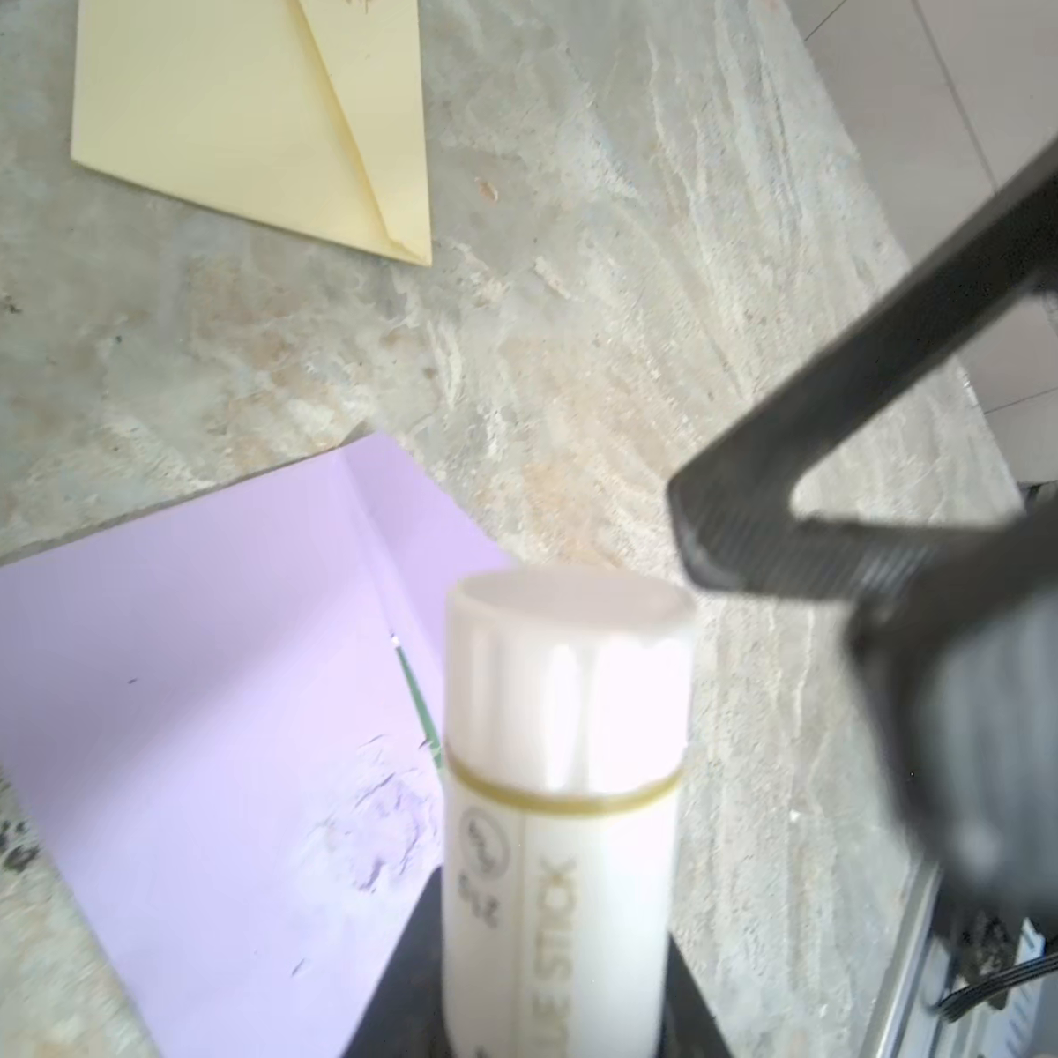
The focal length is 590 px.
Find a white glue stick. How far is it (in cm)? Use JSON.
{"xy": [568, 644], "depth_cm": 5.0}
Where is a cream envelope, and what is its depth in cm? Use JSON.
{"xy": [250, 108], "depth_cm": 20.1}
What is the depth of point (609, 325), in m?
0.278
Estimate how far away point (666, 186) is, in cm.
31.7
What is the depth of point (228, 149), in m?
0.195
